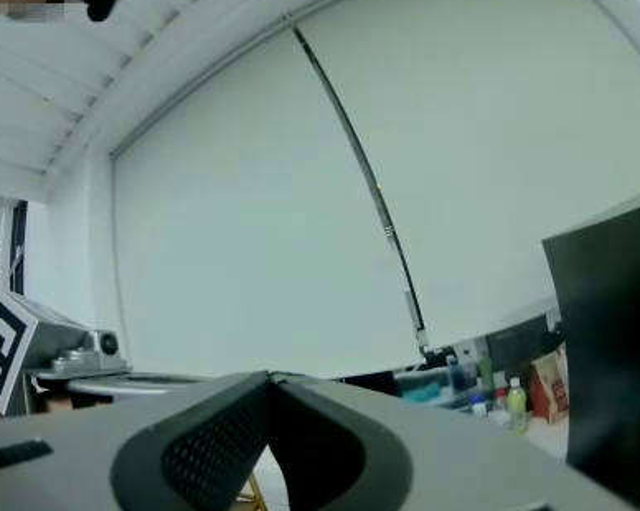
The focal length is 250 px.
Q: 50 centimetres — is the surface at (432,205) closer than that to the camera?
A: no
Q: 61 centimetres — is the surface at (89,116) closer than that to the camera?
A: no
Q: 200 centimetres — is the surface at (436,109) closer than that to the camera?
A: yes
